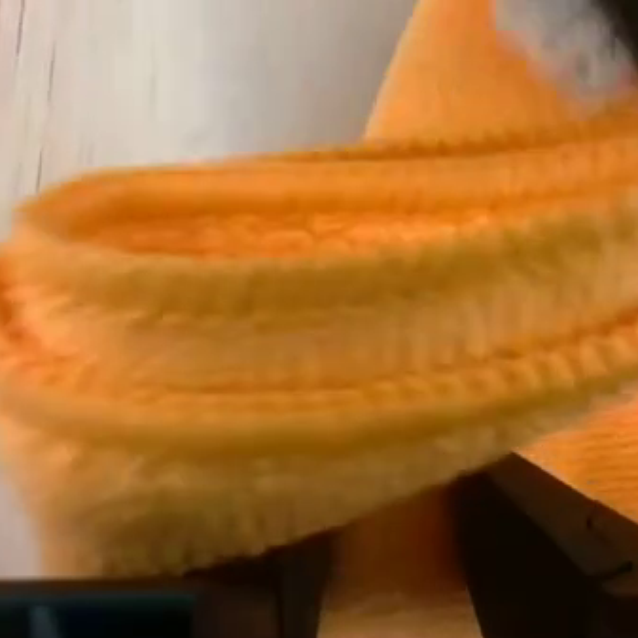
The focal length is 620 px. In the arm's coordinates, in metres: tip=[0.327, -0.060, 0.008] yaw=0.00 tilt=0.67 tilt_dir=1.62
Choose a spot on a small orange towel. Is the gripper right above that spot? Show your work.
Small orange towel: at (390, 567)
Going straight down, the gripper lands at: (397, 456)
Gap right in the picture ~ -0.002 m
Gap up in the picture ~ -0.020 m
Picture right, in the arm's axes = (cos(yaw), sin(yaw)) = (cos(0.00), sin(0.00)) = (1.000, 0.000)
Picture up, in the arm's axes = (-sin(yaw), cos(yaw)) = (0.000, 1.000)
Move = gap right * picture right + gap up * picture up = -0.002 * (1.000, 0.000) + (-0.020) * (0.000, 1.000) = (-0.002, -0.020) m
Goal = tip + move = (0.327, -0.060) + (-0.002, -0.020) = (0.325, -0.080) m
Distance to move = sqrt((-0.002)**2 + (-0.020)**2) = 0.02010 m
Lined up (within 0.02 m)? 0.02010 >= 0.02, so no
